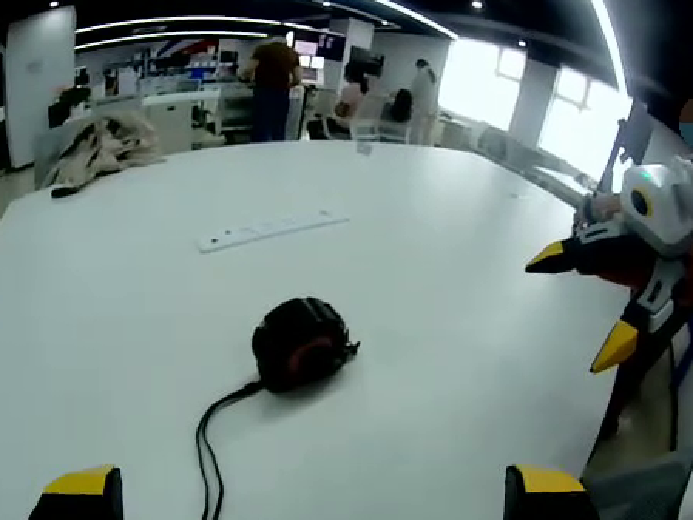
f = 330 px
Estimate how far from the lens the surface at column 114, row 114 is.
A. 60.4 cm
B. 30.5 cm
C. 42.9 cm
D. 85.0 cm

D.

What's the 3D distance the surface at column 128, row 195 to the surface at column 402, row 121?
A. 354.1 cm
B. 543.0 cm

A.

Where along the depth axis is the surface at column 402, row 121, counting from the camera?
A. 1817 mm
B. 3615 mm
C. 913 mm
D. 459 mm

B.

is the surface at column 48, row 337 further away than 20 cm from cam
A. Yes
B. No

A.

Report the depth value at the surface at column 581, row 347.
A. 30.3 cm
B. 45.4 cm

B.

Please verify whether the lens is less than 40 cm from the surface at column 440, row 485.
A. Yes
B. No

A.

